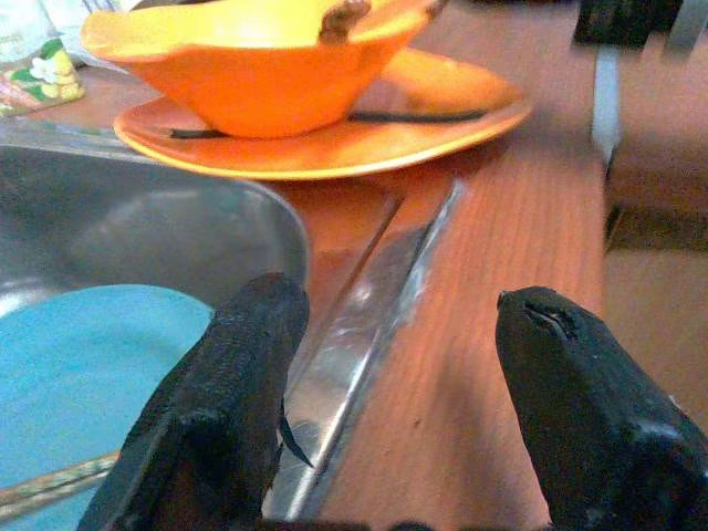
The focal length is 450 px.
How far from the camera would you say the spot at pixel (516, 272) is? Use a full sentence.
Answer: Relative to the camera, the spot at pixel (516, 272) sits at a depth of 17.5 cm.
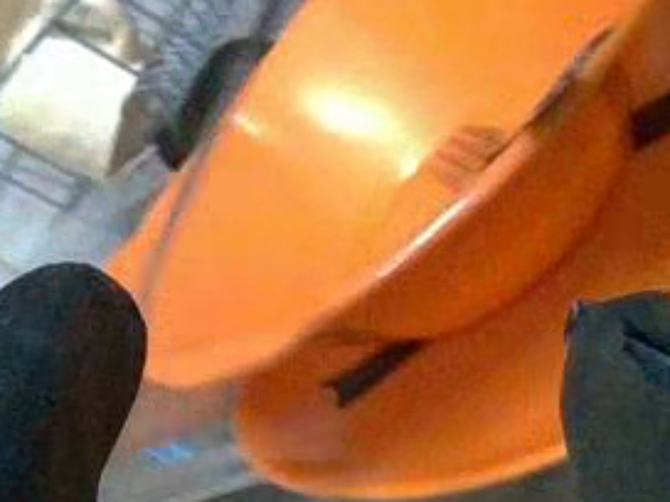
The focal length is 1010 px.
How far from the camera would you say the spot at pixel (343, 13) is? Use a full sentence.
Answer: Relative to the camera, the spot at pixel (343, 13) sits at a depth of 35.1 cm.
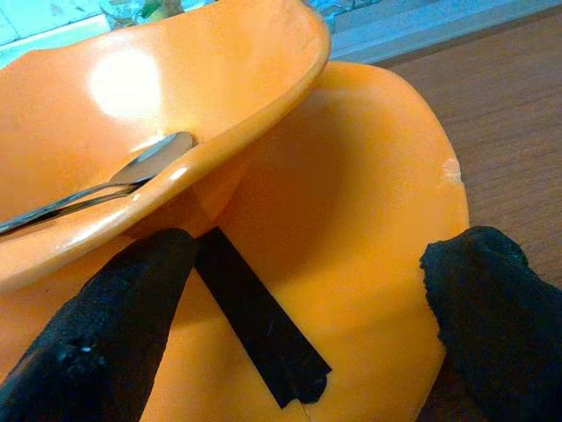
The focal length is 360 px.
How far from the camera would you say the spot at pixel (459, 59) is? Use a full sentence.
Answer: Relative to the camera, the spot at pixel (459, 59) sits at a depth of 21.6 cm.
